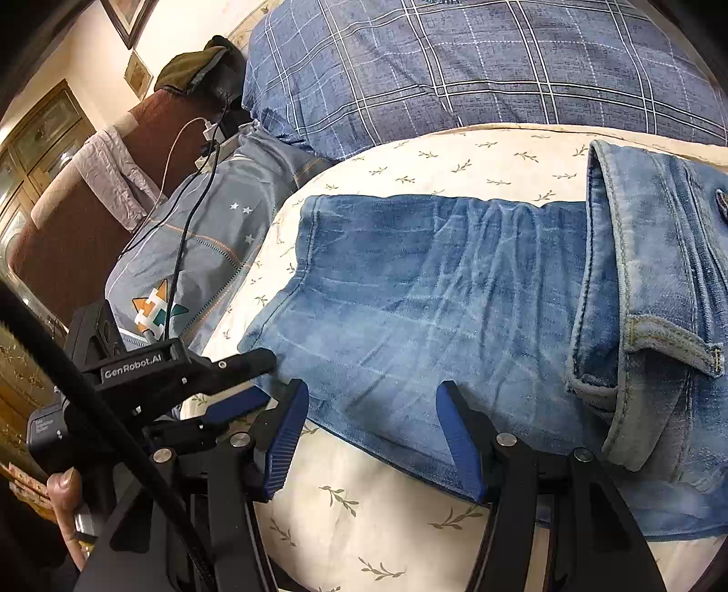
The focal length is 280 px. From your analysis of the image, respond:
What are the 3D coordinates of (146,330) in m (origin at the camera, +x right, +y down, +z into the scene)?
(-0.330, 0.030, 0.321)

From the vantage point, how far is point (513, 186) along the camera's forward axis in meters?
0.227

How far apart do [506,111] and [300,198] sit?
35.7cm

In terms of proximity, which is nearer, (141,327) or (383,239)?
(383,239)

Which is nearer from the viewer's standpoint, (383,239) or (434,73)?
(383,239)

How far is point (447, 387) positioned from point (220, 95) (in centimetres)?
101.1

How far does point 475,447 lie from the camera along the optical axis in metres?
0.075

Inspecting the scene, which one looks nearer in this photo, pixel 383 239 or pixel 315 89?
pixel 383 239

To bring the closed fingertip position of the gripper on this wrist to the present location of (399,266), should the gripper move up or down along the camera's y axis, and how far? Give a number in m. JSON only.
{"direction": "up", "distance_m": 0.067}

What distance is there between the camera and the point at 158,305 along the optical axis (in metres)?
0.344

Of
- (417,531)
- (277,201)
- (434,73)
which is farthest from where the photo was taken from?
(277,201)

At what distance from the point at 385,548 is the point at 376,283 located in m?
0.168

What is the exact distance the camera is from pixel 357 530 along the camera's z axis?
11.5cm

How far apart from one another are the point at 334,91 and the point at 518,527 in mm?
600

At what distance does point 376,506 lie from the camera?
0.120 metres

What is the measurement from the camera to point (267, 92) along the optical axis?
46.6cm

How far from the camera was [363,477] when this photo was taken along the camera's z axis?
5.16 inches

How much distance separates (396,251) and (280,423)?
148 mm

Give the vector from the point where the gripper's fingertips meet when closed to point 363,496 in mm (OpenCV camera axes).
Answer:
(-3, 62, -4)

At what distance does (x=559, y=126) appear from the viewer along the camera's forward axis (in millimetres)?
244

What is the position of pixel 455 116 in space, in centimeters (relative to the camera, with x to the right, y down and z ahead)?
(13.7, -30.1, 34.3)

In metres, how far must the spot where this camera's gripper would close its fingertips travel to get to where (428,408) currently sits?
0.032

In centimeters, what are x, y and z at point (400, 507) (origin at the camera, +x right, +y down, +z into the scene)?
(1.7, 10.0, 11.5)

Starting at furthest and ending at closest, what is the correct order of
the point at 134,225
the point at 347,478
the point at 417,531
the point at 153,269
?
the point at 134,225, the point at 153,269, the point at 347,478, the point at 417,531

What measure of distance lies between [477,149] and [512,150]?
1.82 inches

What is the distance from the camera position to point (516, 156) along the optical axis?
246 millimetres

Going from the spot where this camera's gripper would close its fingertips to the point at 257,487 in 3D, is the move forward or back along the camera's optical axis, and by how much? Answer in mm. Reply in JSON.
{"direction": "back", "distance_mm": 68}
